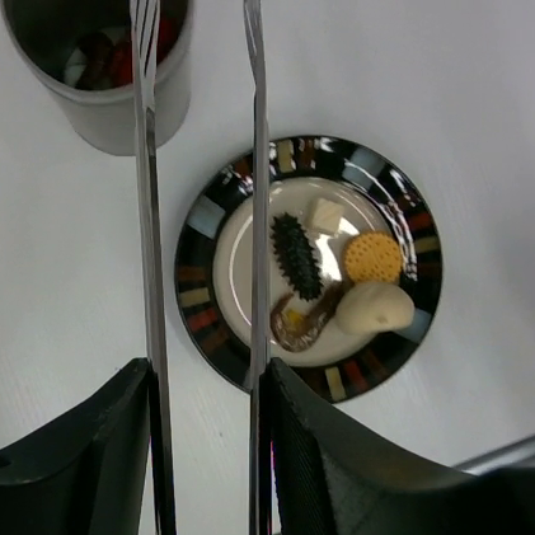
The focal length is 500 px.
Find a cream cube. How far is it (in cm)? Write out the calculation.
Position in the image: (325, 212)
Opposite edges: (320, 231), (330, 201)
Size in the image = √((330 - 320)² + (231 - 201)²) = 32 px
Actual size ≈ 2.6 cm
Distance from the camera = focal length × actual size / size in the image = 500 × 2.6 / 32 = 40.6 cm
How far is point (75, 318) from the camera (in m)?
0.427
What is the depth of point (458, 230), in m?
0.436
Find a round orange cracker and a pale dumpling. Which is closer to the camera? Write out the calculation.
Round orange cracker: pixel (372, 257), depth ≈ 41.3 cm
Pale dumpling: pixel (376, 305), depth ≈ 37.3 cm
Depths: 37.3 < 41.3
Closer to the camera: pale dumpling
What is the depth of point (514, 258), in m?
0.440
